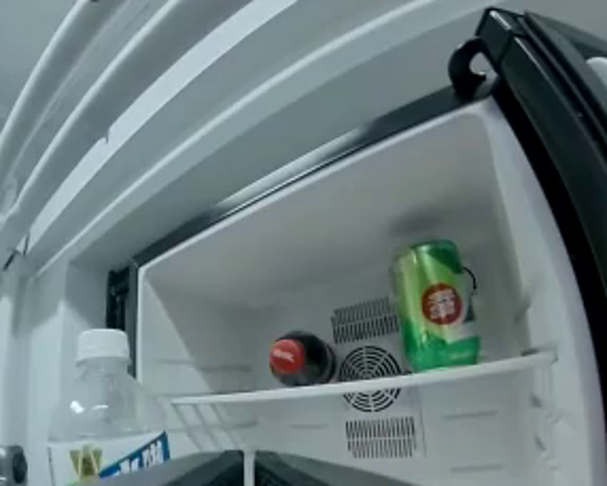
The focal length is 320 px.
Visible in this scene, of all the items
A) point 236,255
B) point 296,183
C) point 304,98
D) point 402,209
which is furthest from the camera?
point 304,98

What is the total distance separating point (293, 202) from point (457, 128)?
135 millimetres

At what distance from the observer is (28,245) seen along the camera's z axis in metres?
1.631

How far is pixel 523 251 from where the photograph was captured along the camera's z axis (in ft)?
0.661

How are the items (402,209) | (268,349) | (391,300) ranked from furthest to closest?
(268,349) > (391,300) > (402,209)

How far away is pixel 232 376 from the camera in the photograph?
40.3 cm

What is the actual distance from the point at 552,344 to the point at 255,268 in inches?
11.48

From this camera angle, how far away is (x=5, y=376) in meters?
1.305

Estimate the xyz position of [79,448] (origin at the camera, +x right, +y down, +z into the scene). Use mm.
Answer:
(-102, 92, 106)

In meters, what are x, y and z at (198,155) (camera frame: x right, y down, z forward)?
(-0.350, -0.305, 1.058)

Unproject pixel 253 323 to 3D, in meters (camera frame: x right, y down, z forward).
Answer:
(-0.075, 0.122, 0.472)

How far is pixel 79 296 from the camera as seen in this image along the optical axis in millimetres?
1440

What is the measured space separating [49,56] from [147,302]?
0.955 meters

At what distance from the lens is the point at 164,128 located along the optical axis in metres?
1.141

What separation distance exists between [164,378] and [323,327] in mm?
219

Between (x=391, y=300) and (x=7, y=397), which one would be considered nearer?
(x=391, y=300)

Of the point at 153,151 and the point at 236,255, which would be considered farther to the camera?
the point at 153,151

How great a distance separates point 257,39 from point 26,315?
2069 mm

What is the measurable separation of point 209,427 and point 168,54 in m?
0.998

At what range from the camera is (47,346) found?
1320 millimetres

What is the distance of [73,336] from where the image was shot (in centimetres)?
132.4

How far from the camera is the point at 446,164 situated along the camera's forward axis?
0.792 feet

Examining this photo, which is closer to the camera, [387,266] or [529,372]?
[529,372]
